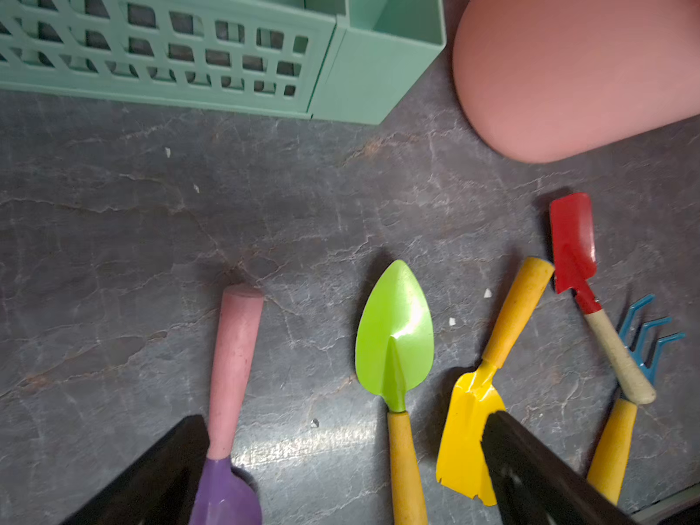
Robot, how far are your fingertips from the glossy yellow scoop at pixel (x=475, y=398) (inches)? around 8.5 inches
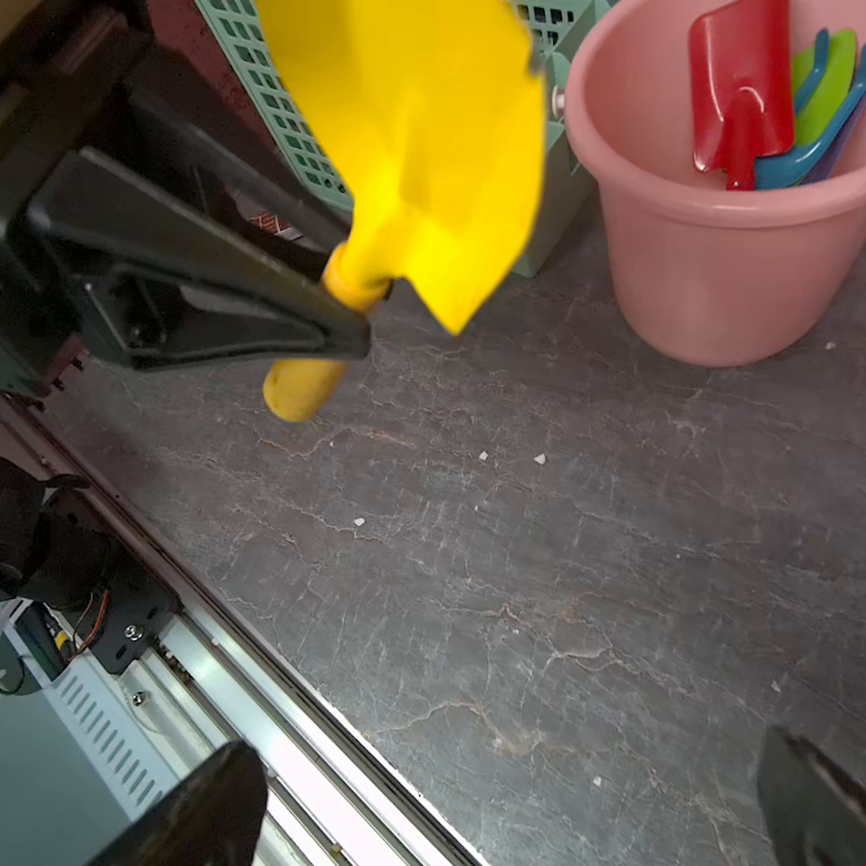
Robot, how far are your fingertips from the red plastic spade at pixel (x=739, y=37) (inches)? around 17.3 inches
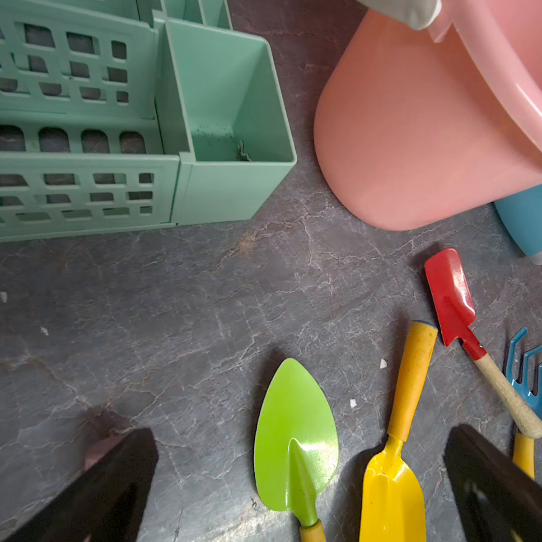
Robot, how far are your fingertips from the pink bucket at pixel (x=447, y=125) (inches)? around 7.1 inches
